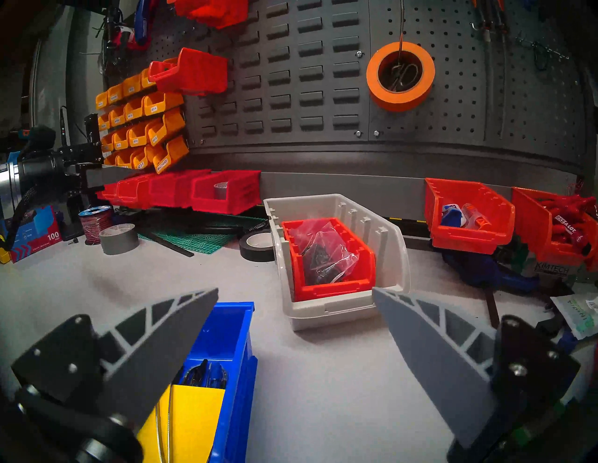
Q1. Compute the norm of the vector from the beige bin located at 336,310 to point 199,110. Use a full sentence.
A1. The distance from the beige bin located at 336,310 to point 199,110 is 60.9 cm.

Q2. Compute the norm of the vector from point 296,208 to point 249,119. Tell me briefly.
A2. The distance from point 296,208 to point 249,119 is 27.3 cm.

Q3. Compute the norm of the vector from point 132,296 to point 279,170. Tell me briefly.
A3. The distance from point 132,296 to point 279,170 is 42.2 cm.

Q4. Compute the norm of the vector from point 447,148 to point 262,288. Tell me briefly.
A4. The distance from point 447,148 to point 262,288 is 42.4 cm.

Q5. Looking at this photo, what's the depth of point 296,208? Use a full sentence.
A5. From where the picture was taken, point 296,208 is about 43.0 cm away.

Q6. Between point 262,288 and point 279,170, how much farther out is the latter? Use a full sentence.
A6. The depth offset of point 279,170 relative to point 262,288 is 20.9 cm.

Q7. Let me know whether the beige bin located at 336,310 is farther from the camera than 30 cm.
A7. no

